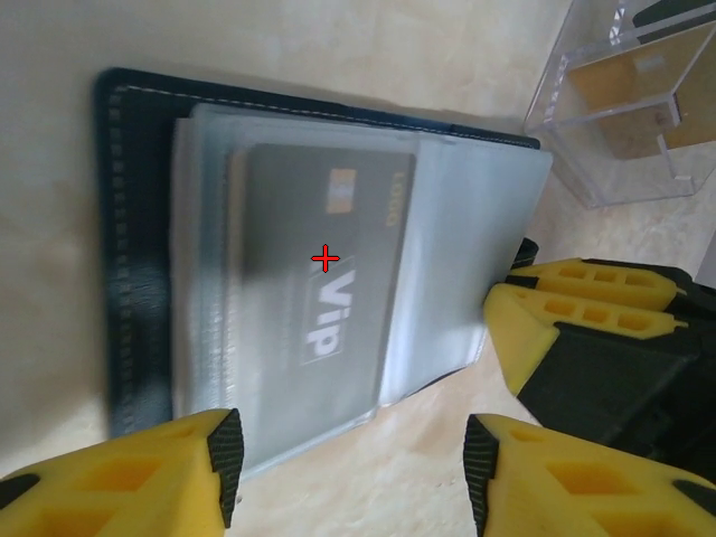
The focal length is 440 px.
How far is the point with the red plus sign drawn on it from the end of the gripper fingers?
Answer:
43 mm
